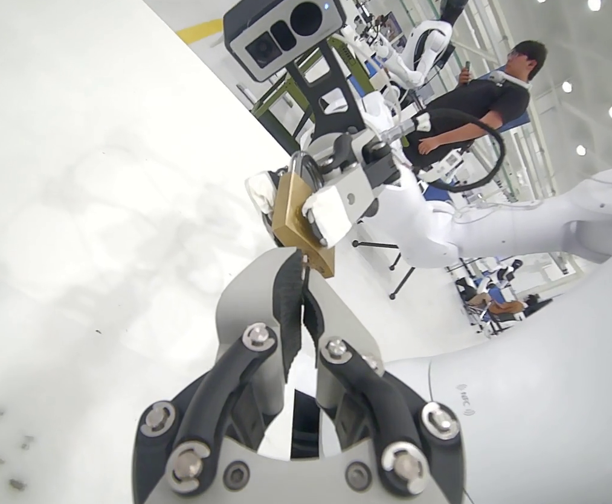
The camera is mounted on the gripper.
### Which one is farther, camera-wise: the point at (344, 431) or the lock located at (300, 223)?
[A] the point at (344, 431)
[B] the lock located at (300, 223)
[B] the lock located at (300, 223)

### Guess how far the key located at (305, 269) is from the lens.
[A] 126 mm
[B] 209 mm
[A] 126 mm

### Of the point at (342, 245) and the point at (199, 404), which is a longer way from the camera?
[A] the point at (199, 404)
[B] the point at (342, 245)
[B] the point at (342, 245)

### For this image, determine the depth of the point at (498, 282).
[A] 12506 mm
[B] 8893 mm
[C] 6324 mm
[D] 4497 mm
[D] 4497 mm

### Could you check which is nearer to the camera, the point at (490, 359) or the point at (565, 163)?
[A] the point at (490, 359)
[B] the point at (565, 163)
[A] the point at (490, 359)

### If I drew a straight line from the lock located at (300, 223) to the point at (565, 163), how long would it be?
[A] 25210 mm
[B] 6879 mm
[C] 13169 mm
[B] 6879 mm

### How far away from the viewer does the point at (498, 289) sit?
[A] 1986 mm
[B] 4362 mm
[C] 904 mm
[B] 4362 mm

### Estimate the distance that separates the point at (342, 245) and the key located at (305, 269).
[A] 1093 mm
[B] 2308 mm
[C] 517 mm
[B] 2308 mm

